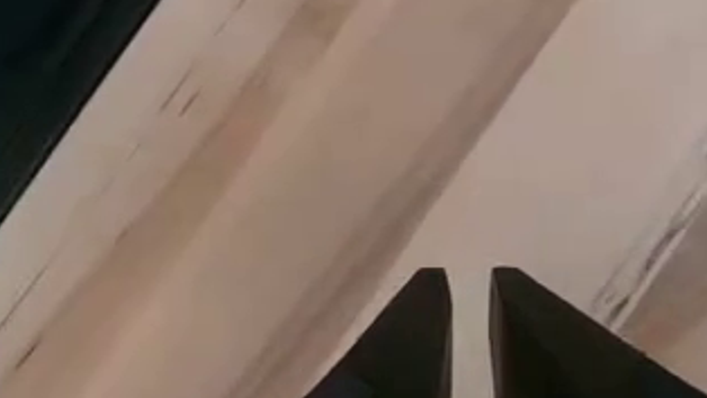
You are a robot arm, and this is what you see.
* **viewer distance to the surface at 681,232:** 13.0 cm
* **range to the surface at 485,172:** 14.7 cm
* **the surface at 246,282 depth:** 16.3 cm
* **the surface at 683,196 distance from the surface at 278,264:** 8.4 cm
